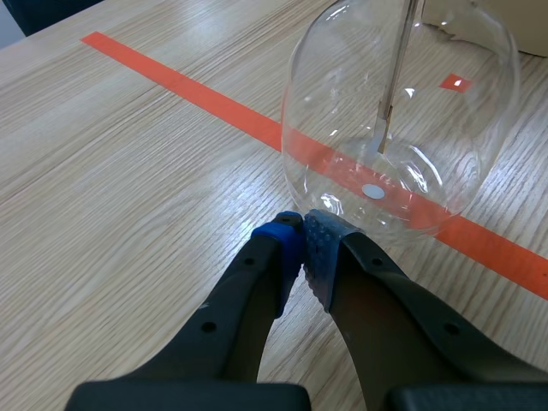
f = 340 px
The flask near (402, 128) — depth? approximately 21.1 cm
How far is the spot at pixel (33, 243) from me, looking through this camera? approximately 19.0 cm
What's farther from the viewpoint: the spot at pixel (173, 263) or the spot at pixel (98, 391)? the spot at pixel (173, 263)
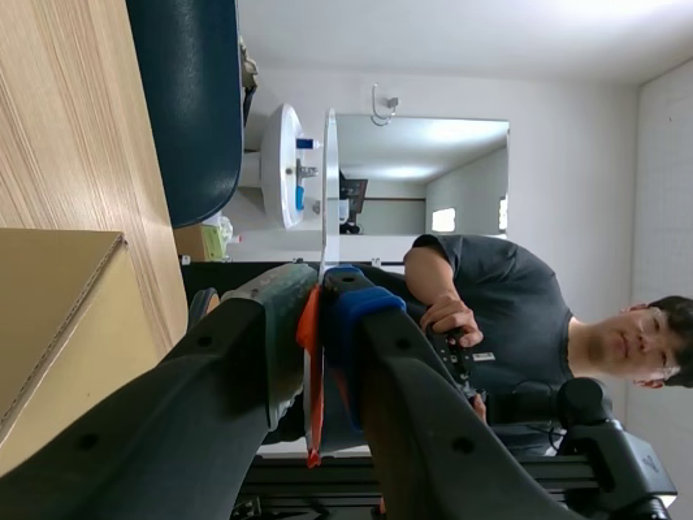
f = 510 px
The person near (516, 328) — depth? approximately 107.7 cm
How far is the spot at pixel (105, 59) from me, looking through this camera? approximately 39.7 cm
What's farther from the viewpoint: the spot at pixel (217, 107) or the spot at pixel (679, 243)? the spot at pixel (679, 243)
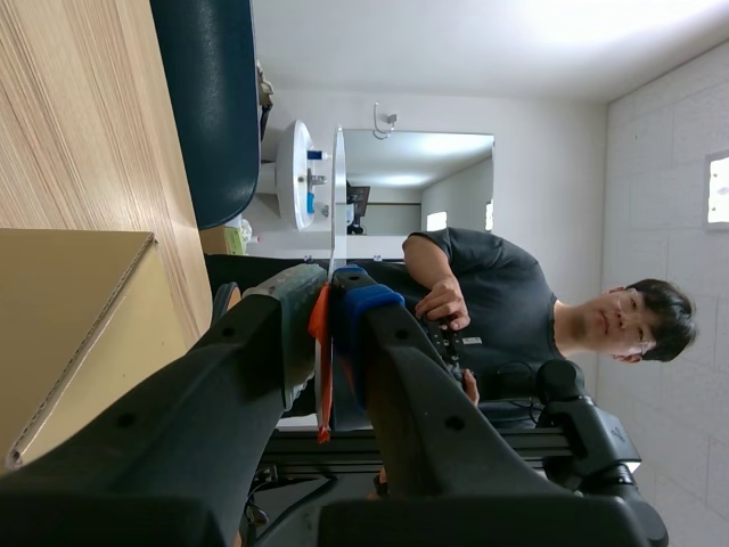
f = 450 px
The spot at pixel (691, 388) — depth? approximately 200.4 cm
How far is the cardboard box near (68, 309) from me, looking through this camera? approximately 14.0 cm
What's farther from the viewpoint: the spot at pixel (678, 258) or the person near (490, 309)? the spot at pixel (678, 258)
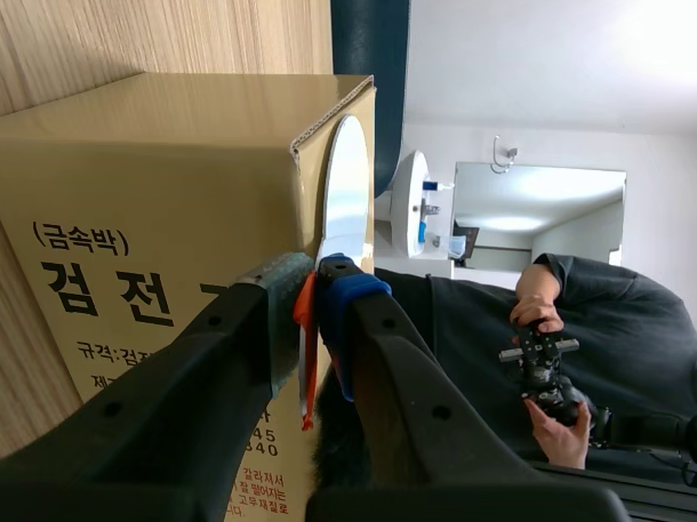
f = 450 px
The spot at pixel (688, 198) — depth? approximately 226.1 cm
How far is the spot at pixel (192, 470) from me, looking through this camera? approximately 7.1 cm
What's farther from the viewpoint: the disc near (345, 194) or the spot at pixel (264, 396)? the disc near (345, 194)
